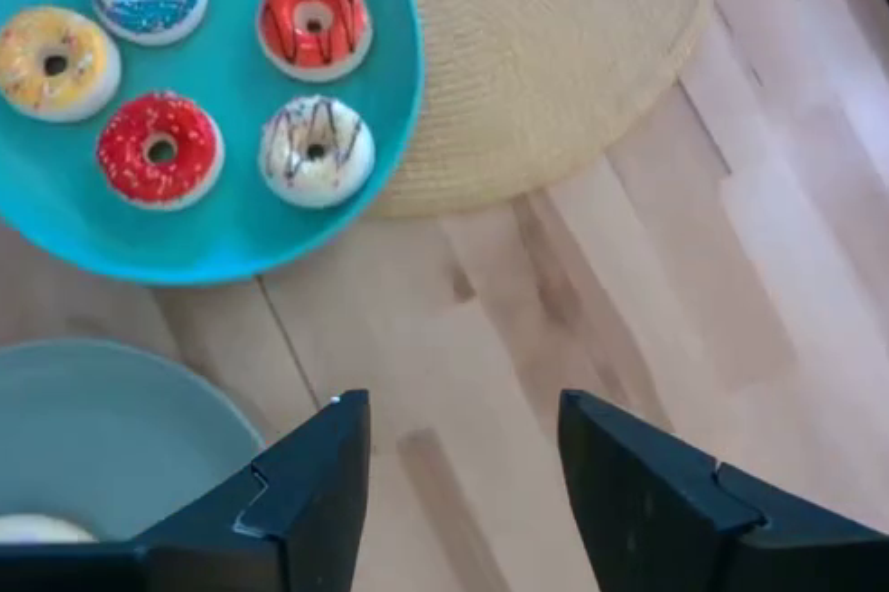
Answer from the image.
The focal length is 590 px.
To open up the sideways distance to the yellow donut, should the arm shift right or left as seen by the wrist camera?
Right
Swiping the yellow donut toward the gripper: left or right, from the camera's view?
Right
